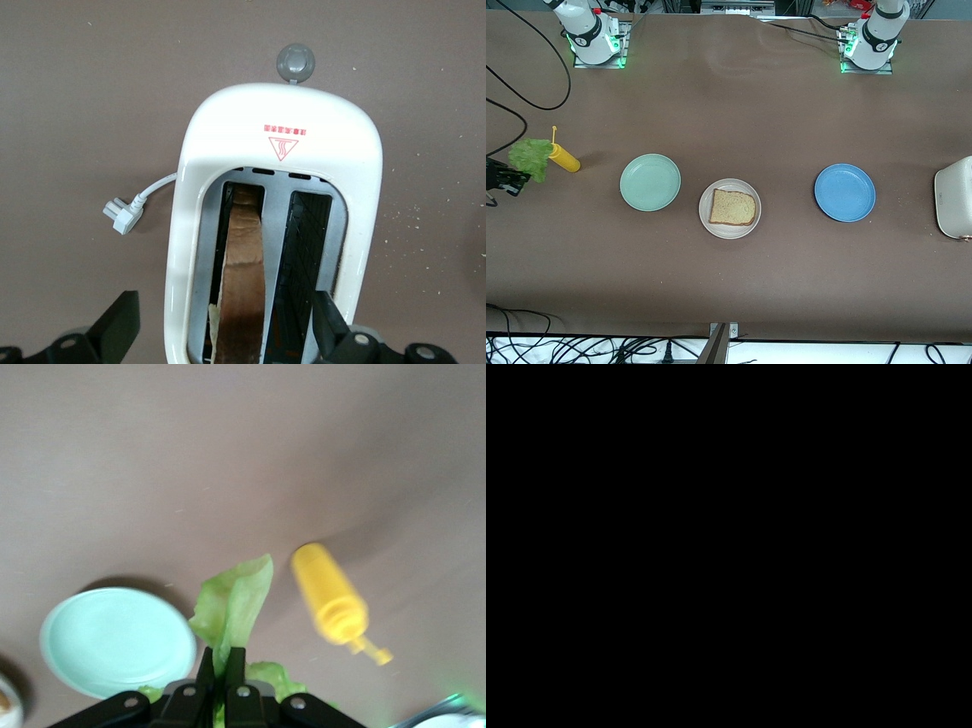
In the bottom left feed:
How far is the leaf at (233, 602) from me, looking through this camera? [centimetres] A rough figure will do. around 16 cm
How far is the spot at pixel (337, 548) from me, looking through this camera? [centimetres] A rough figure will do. around 44 cm
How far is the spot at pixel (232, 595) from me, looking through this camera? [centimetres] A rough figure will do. around 16 cm
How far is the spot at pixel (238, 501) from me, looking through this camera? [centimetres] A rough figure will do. around 40 cm
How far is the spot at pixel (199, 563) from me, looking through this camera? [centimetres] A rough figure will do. around 43 cm
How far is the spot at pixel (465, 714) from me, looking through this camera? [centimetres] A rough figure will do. around 59 cm
